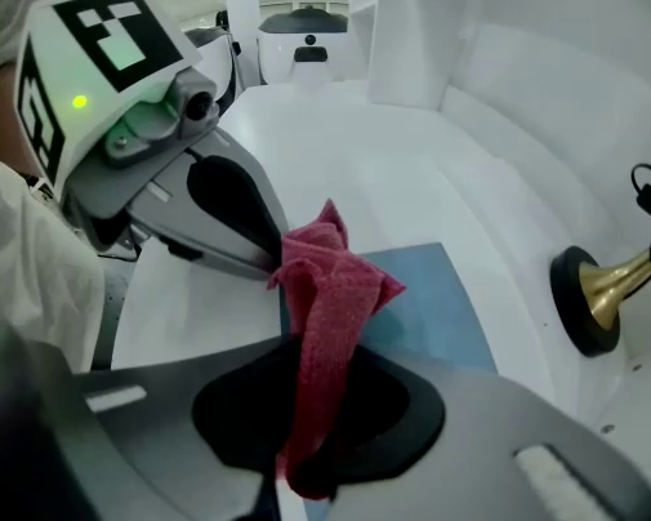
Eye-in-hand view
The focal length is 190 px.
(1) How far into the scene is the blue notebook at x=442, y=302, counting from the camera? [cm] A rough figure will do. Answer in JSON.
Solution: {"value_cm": 14}
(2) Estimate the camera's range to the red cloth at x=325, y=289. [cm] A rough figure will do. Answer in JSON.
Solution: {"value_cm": 9}
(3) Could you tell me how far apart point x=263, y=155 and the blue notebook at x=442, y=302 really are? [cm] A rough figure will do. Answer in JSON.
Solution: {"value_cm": 28}
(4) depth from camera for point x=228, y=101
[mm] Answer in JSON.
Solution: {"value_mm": 743}
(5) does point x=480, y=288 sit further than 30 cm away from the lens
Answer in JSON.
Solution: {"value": false}
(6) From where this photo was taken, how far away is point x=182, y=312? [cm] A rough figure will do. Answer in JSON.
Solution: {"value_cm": 13}
